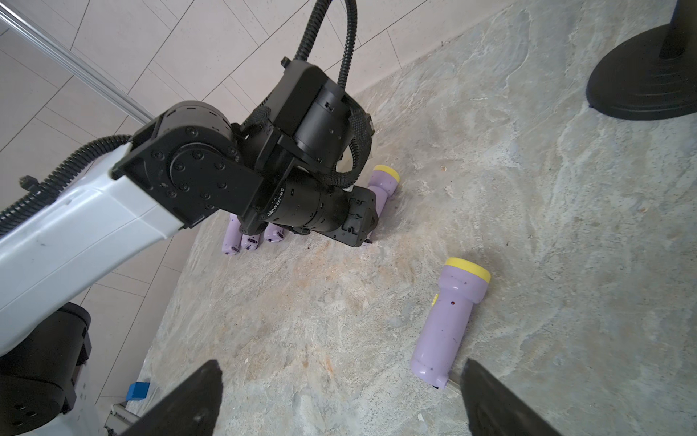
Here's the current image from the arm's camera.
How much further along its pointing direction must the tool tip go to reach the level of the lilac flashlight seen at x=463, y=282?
142mm
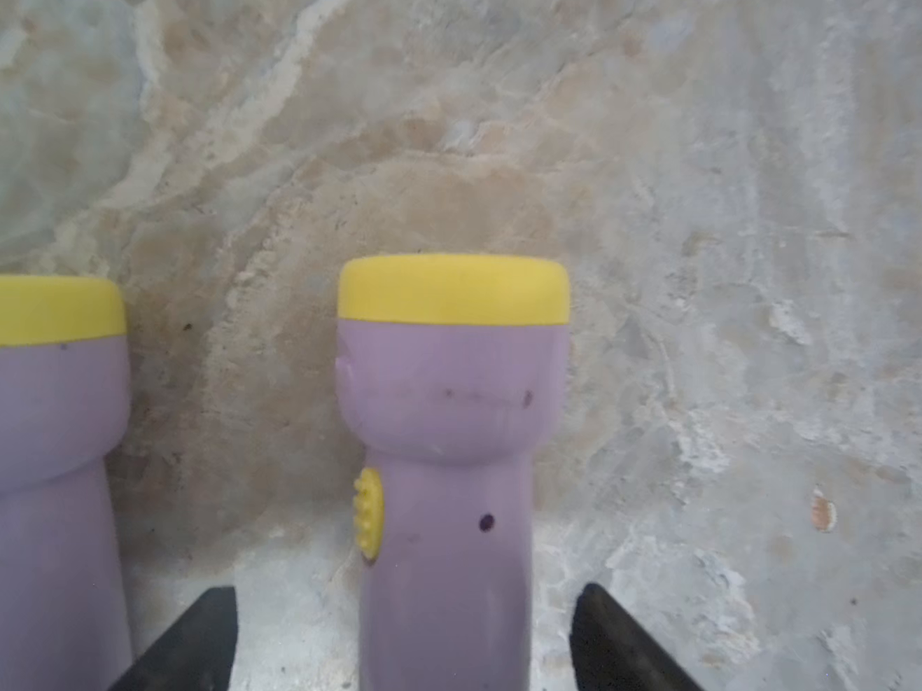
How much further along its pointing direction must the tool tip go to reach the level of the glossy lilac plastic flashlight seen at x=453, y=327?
7mm
